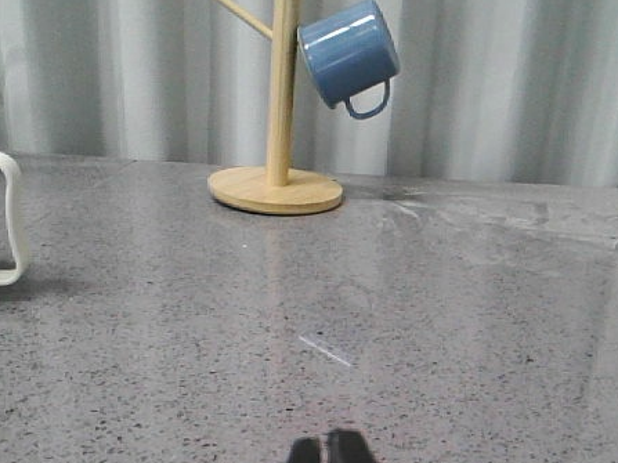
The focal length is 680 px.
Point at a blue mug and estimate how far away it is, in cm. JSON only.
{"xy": [347, 49], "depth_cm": 55.5}
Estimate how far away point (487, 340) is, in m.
0.384
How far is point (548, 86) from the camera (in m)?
0.756
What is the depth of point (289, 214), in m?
0.598
